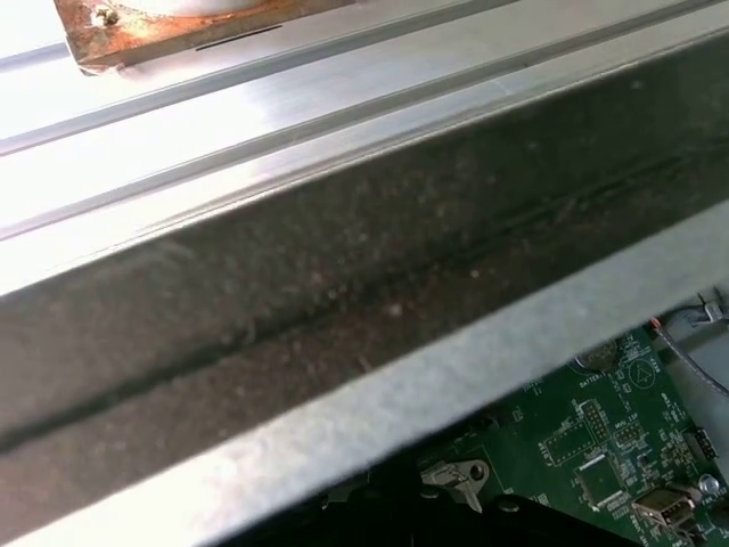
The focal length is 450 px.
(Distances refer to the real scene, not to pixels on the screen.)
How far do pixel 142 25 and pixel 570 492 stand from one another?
0.275 m

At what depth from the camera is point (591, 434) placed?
183mm

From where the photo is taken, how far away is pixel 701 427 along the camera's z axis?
186 mm

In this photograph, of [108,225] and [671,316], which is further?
[671,316]

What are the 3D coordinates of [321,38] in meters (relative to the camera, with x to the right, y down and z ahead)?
(-0.022, -0.121, 0.225)

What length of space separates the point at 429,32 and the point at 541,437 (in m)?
0.202

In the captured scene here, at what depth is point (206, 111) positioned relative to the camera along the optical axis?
0.690 ft

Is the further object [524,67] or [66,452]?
[524,67]

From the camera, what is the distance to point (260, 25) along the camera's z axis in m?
0.221

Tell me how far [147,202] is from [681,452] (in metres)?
0.252

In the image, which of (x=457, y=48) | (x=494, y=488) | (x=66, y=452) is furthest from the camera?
(x=457, y=48)

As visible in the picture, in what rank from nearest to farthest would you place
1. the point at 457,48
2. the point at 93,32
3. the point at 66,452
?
the point at 66,452 → the point at 93,32 → the point at 457,48

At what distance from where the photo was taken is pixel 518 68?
0.233 meters

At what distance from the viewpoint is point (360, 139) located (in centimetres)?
21.4

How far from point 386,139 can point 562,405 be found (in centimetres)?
14.2

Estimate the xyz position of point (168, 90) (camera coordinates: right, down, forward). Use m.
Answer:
(-0.093, -0.088, 0.210)

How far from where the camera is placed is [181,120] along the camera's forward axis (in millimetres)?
208

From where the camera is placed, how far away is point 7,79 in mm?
202

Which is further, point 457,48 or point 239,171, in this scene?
point 457,48

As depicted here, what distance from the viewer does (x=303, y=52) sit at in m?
0.223

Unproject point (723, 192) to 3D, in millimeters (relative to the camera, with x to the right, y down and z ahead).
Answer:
(29, -7, 36)

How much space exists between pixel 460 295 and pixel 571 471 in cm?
18.2

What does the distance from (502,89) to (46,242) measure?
0.736 ft
